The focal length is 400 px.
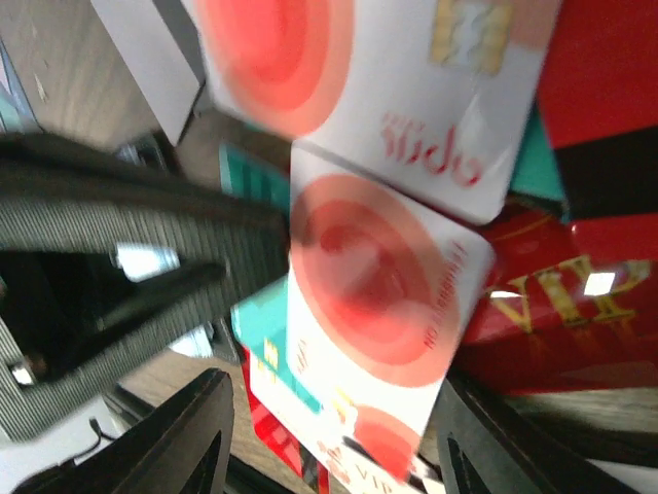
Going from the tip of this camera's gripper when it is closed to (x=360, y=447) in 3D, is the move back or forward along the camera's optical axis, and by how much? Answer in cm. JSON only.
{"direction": "forward", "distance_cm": 3.7}

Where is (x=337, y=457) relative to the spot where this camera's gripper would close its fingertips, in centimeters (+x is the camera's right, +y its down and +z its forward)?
(0.2, 4.4, 5.3)

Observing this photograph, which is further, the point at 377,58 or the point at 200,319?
the point at 200,319

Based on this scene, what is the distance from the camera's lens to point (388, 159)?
74 mm

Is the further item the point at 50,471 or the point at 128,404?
the point at 128,404

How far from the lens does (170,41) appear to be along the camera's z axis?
121mm

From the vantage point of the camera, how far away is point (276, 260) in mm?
102

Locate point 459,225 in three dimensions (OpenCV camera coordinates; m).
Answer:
(0.023, -0.004, 0.071)

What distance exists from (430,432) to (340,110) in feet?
0.284

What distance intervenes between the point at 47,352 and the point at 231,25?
0.089m

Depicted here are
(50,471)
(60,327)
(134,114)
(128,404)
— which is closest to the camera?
(60,327)

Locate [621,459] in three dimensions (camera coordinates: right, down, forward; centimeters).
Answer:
(5.4, 3.9, 7.2)

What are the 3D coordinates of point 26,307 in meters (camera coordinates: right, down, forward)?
(-0.069, 0.014, 0.091)

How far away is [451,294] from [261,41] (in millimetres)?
67

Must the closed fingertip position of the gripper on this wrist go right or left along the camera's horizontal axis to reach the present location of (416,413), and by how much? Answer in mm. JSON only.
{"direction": "right", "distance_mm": 21}

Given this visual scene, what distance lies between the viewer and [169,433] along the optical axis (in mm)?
64

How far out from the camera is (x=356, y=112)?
0.075 metres

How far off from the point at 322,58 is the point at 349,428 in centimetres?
11.0

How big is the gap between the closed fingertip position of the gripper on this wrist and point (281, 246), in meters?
0.037

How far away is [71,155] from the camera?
0.334 ft

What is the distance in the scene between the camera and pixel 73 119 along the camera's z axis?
0.219 m

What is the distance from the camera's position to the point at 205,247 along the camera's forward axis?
9.4 centimetres

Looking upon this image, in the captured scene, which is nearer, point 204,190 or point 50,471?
point 204,190

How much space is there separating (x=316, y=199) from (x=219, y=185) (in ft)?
0.176

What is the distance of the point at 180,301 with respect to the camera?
3.90 inches

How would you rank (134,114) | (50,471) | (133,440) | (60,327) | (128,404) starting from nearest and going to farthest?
1. (133,440)
2. (60,327)
3. (134,114)
4. (50,471)
5. (128,404)

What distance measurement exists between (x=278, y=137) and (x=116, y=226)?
4.5 centimetres
